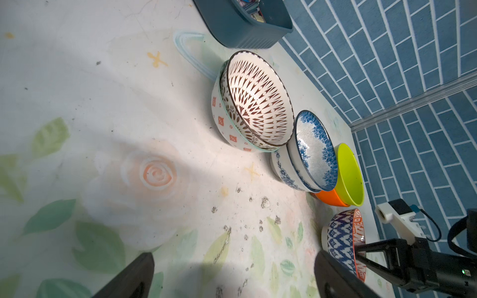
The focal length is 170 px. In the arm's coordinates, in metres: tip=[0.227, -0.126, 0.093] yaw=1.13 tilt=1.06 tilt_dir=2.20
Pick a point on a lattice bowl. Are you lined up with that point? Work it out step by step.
Lattice bowl: pixel (255, 100)
Spot straight below the gripper: (173, 246)
Offset right in the image ≈ 0.087 m
Offset up in the image ≈ 0.186 m
Image right, in the arm's axes = (cos(yaw), sin(yaw)) = (cos(1.13), sin(1.13)) = (0.427, 0.904)
Image up, in the arm's axes = (-sin(yaw), cos(yaw)) = (-0.904, 0.427)
Move = offset right × image right + offset up × image up = 0.087 × (0.427, 0.904) + 0.186 × (-0.904, 0.427) = (-0.131, 0.158) m
Target = tip + move = (0.227, -0.126) + (-0.131, 0.158) = (0.096, 0.032) m
Distance to move = √((-0.131)² + 0.158²) = 0.205 m
Lined up (within 0.02 m)? 0.205 ≥ 0.02, so no
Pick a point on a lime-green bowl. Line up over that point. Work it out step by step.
Lime-green bowl: pixel (348, 175)
Spot straight below the gripper: (173, 246)
Offset right in the image ≈ 0.329 m
Offset up in the image ≈ 0.114 m
Image right, in the arm's axes = (cos(yaw), sin(yaw)) = (cos(1.13), sin(1.13)) = (0.427, 0.904)
Image up, in the arm's axes = (-sin(yaw), cos(yaw)) = (-0.904, 0.427)
Move = offset right × image right + offset up × image up = 0.329 × (0.427, 0.904) + 0.114 × (-0.904, 0.427) = (0.037, 0.346) m
Target = tip + move = (0.227, -0.126) + (0.037, 0.346) = (0.264, 0.220) m
Distance to move = √(0.037² + 0.346²) = 0.348 m
Lined up to begin with (within 0.02 m)? 0.348 ≥ 0.02, so no
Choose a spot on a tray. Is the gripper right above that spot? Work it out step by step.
Tray: pixel (240, 28)
Spot straight below the gripper: (173, 246)
Offset right in the image ≈ 0.053 m
Offset up in the image ≈ 0.301 m
Image right, in the arm's axes = (cos(yaw), sin(yaw)) = (cos(1.13), sin(1.13)) = (0.427, 0.904)
Image up, in the arm's axes = (-sin(yaw), cos(yaw)) = (-0.904, 0.427)
Move = offset right × image right + offset up × image up = 0.053 × (0.427, 0.904) + 0.301 × (-0.904, 0.427) = (-0.249, 0.176) m
Target = tip + move = (0.227, -0.126) + (-0.249, 0.176) = (-0.022, 0.050) m
Distance to move = √((-0.249)² + 0.176²) = 0.305 m
Lined up (within 0.02 m)? 0.305 ≥ 0.02, so no
